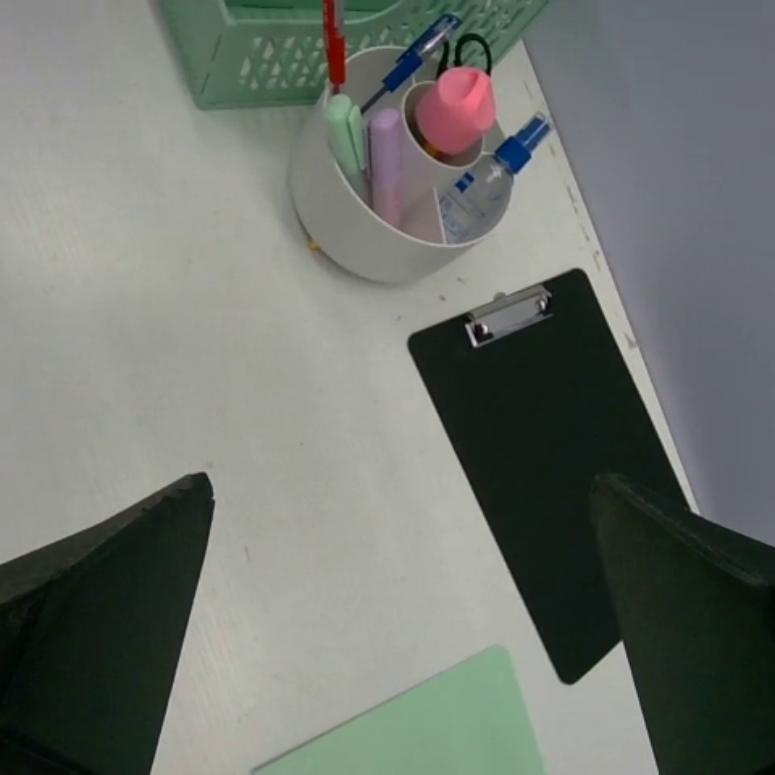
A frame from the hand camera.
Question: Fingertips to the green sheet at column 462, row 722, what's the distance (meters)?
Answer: about 0.372 meters

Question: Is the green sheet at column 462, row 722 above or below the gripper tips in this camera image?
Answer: below

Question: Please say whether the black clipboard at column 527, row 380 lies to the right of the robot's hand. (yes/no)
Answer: yes

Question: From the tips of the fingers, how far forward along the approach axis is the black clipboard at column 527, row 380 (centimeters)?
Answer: about 29.0 centimeters

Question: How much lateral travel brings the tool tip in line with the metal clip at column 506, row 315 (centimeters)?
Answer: right by 8.9 centimeters

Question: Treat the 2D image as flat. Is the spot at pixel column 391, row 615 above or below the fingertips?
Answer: below

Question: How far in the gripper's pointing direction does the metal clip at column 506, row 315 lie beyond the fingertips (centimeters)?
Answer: about 33.2 centimeters

